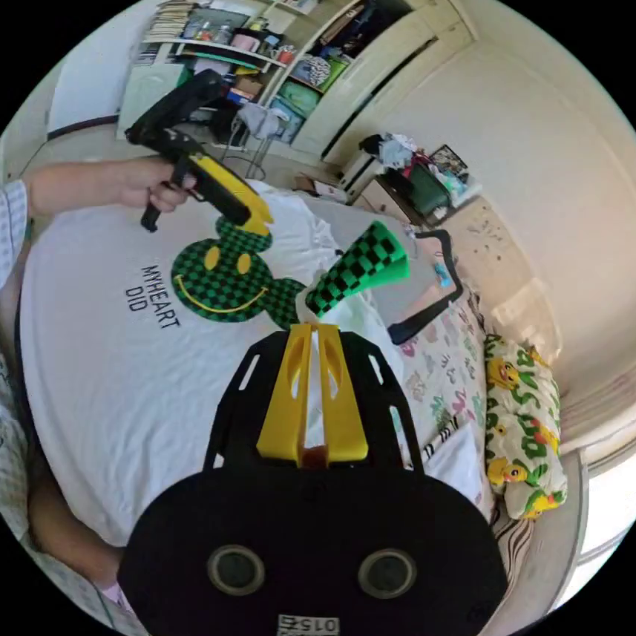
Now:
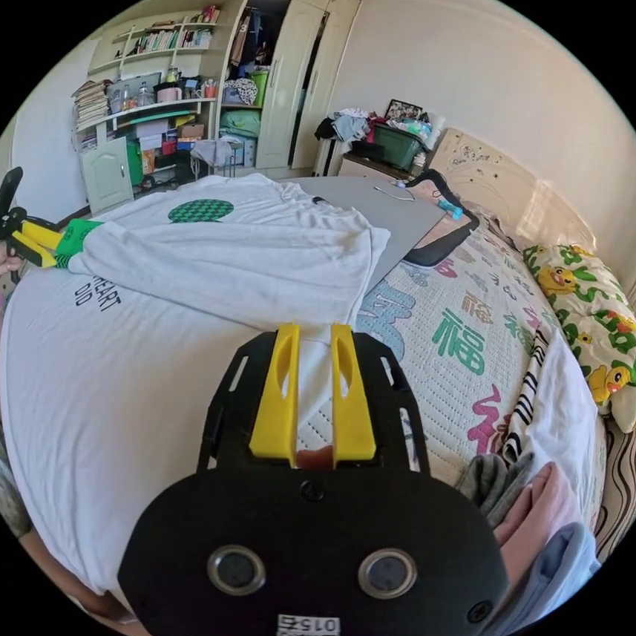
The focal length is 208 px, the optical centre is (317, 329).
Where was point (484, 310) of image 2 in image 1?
[421, 389]
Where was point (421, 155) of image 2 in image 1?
[443, 209]
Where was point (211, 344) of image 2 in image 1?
hidden
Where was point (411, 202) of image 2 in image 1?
[412, 262]
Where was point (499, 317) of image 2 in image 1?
[430, 397]
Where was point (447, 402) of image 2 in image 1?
hidden
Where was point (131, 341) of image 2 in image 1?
[191, 372]
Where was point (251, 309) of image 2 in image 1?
hidden
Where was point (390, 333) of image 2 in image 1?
hidden
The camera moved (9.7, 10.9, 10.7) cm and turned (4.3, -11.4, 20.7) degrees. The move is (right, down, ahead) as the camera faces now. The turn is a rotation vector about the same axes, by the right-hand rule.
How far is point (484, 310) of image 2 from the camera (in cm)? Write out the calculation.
Same point in image 1: (421, 389)
Lens distortion: too large to triangulate
Estimated depth ~ 33.5 cm
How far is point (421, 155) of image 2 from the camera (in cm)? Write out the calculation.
Same point in image 1: (443, 209)
Lens distortion: too large to triangulate
Estimated depth ~ 126.9 cm
